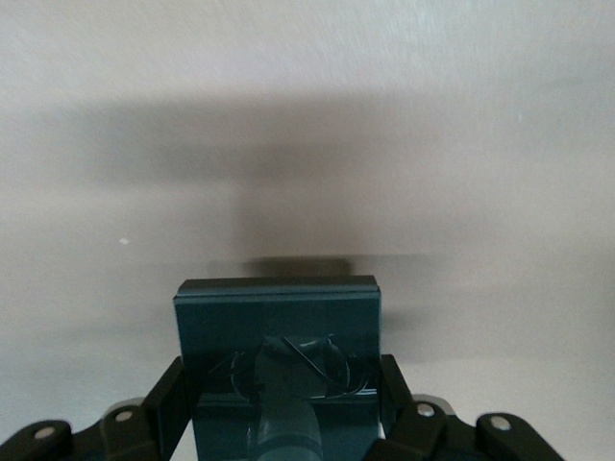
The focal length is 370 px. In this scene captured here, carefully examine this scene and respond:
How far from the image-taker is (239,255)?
0.156 meters

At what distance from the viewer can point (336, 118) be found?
13.3cm

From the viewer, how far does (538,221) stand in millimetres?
143

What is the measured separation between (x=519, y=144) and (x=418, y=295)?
70 millimetres

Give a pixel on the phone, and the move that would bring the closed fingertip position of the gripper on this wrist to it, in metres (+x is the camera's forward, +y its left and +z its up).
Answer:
[280,312], offset (-0.039, -0.001, 0.033)

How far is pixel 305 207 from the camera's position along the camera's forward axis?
0.147 metres

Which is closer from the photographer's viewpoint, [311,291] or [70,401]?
[311,291]

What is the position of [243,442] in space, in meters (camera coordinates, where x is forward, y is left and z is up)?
(0.135, 0.024, -0.077)

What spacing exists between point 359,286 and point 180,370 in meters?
0.075

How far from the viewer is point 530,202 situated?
141 millimetres

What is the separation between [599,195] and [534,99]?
0.046 m

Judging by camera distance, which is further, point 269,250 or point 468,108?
point 269,250

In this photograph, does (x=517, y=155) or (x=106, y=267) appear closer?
(x=517, y=155)

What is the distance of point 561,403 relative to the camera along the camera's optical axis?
0.176m

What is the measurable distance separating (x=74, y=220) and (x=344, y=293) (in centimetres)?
11.6

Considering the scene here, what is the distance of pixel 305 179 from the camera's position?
142 millimetres

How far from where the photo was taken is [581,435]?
0.183 metres

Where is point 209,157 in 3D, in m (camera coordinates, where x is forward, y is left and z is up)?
(0.141, 0.038, 0.028)
